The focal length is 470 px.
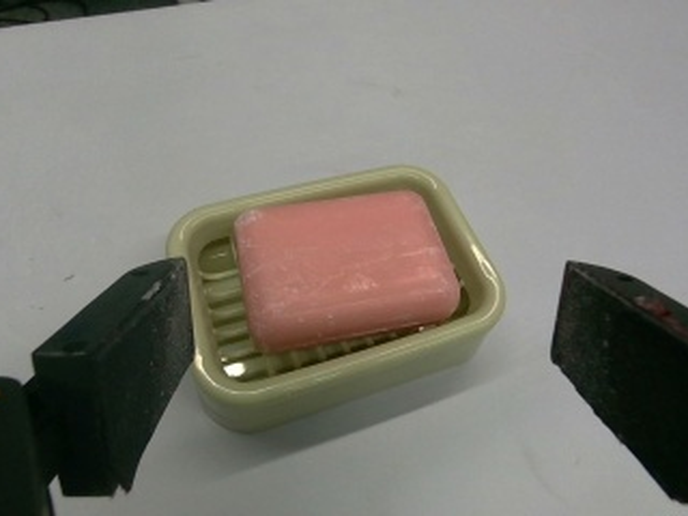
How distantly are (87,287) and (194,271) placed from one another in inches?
2.27

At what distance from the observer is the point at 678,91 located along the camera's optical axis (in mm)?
318

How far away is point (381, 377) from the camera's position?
175 millimetres

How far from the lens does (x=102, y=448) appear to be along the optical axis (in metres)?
0.065

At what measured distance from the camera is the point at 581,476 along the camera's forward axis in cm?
18.1

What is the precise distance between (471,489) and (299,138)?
0.186 m

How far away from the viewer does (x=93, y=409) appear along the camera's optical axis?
6.3 cm

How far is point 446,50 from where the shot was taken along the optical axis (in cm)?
31.2

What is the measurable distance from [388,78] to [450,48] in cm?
5.8

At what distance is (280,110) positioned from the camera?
0.870 ft

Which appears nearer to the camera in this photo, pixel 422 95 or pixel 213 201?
pixel 213 201

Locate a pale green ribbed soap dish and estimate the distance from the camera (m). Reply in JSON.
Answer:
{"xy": [474, 323], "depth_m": 0.174}

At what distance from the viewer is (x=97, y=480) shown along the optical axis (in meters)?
0.066

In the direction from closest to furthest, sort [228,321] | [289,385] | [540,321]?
[289,385], [228,321], [540,321]

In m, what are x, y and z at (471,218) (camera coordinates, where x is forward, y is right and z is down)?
(0.241, 0.065, -0.020)

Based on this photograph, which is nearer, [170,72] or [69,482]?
[69,482]

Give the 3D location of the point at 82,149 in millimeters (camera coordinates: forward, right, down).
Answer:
(235, -135, -56)

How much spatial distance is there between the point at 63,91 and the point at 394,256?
21.5cm
